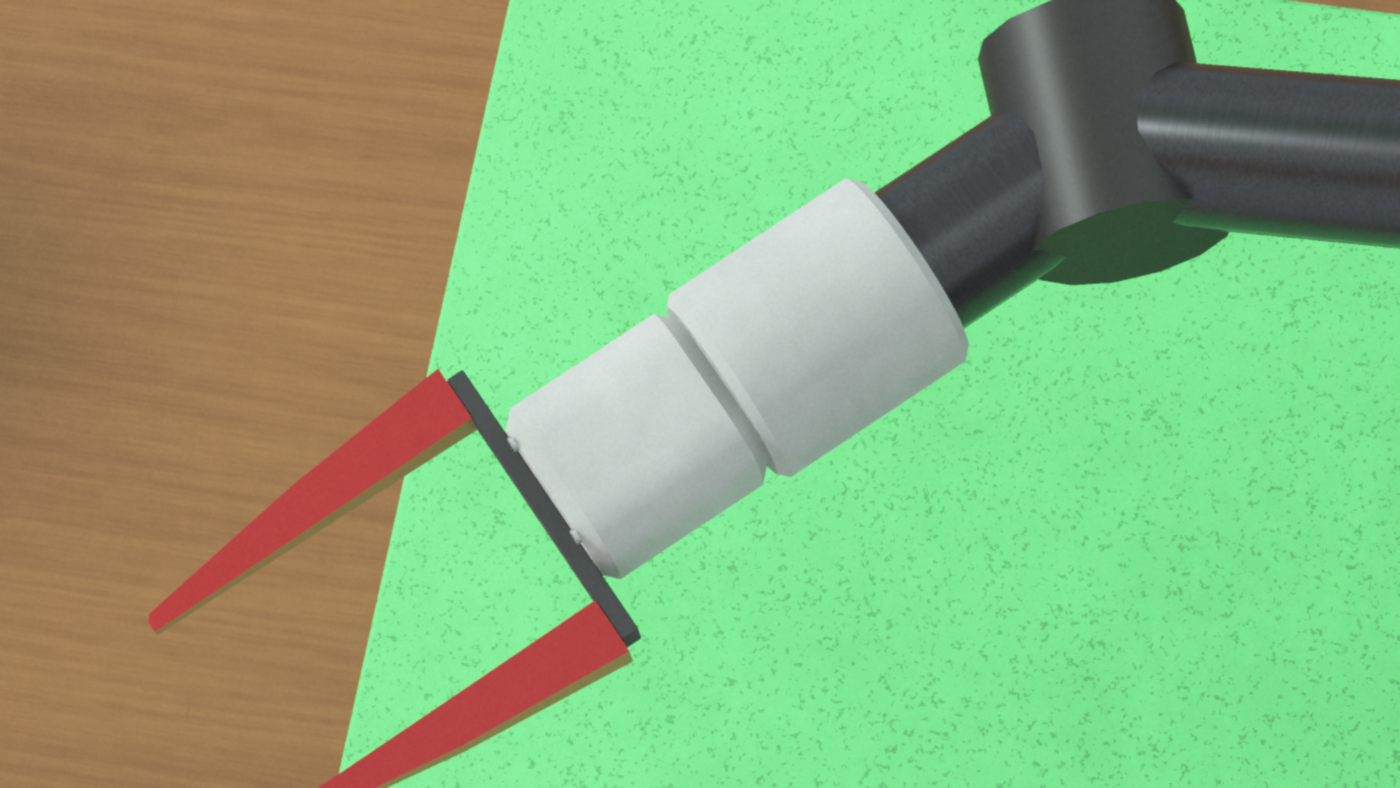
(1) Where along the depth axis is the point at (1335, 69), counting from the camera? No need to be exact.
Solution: Roughly 1.9 m.
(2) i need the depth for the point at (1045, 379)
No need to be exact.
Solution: Roughly 1.9 m.
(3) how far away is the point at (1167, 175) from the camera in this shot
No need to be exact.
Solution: Roughly 1.6 m.
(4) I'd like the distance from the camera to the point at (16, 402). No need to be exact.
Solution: Roughly 3.0 m.
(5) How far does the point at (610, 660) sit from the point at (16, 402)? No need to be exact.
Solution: Roughly 1.4 m.
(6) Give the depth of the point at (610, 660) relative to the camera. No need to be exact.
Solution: Roughly 1.6 m.
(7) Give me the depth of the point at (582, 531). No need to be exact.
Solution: Roughly 1.6 m.
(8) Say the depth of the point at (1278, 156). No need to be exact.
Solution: Roughly 1.6 m.
